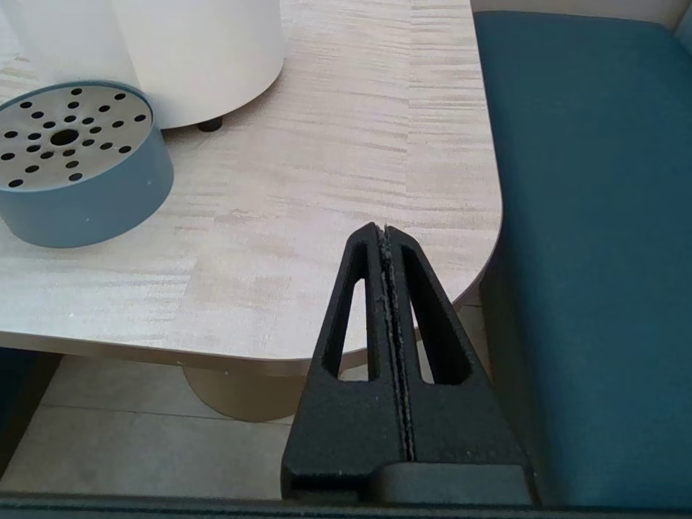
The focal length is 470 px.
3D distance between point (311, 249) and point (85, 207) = 14 cm
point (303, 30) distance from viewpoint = 49 cm
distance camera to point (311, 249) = 30 cm
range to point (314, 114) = 40 cm
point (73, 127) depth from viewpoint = 31 cm
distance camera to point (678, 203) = 77 cm
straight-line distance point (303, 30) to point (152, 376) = 86 cm
